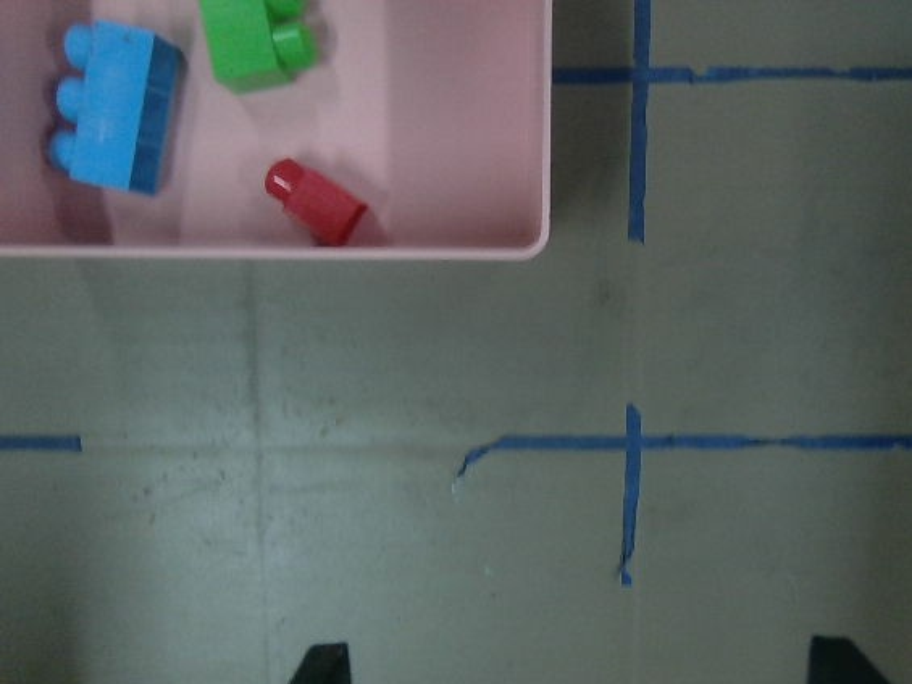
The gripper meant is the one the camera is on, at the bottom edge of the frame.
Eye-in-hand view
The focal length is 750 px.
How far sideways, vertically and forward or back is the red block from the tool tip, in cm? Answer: 13.5 cm to the left / 13.6 cm up / 30.8 cm forward
